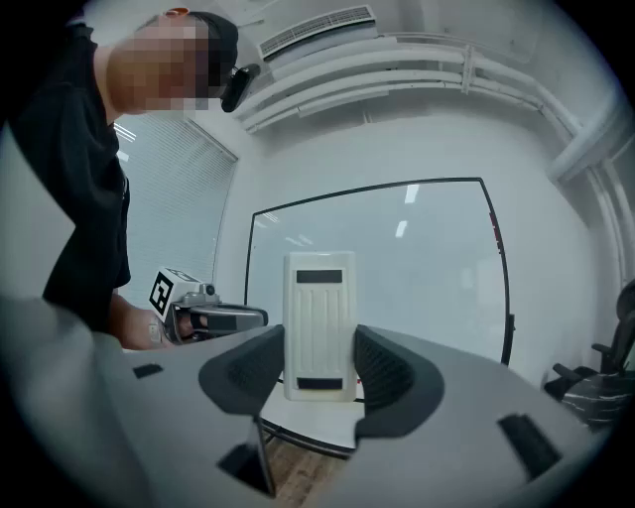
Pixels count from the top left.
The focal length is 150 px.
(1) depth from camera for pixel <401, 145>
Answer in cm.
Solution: 92.3 cm
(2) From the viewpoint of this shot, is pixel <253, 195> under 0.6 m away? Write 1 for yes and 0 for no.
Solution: 0
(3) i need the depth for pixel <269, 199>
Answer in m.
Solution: 1.294 m
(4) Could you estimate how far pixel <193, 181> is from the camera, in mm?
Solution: 825 mm
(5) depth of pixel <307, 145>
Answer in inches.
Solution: 49.9 in
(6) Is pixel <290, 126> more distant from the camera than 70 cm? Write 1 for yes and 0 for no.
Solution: 1
